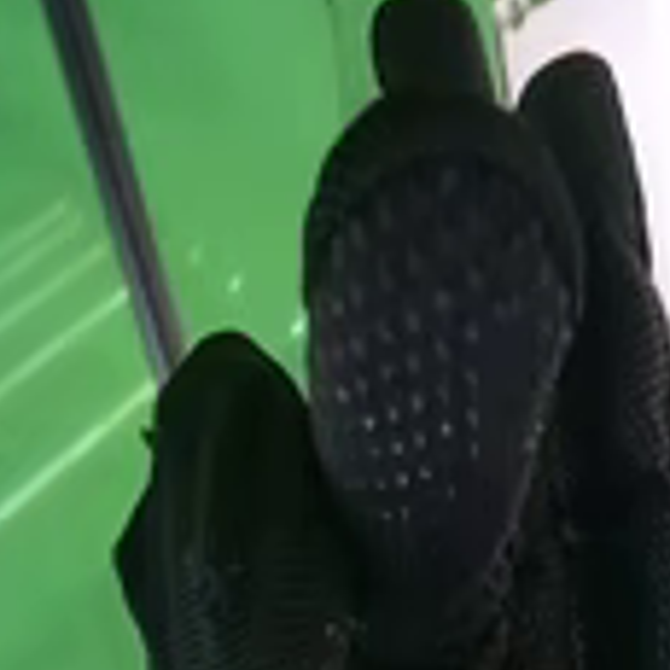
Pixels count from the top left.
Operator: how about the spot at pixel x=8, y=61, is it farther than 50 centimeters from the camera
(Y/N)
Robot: Y
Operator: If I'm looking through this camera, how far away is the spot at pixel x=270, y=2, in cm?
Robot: Approximately 122.8 centimeters
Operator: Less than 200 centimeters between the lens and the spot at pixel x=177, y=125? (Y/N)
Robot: Y
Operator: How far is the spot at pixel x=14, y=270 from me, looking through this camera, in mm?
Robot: Approximately 1096 millimeters
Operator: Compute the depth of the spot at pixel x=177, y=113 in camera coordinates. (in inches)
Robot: Approximately 46.1 inches
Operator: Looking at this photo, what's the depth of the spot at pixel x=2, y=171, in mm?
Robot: Approximately 1082 millimeters
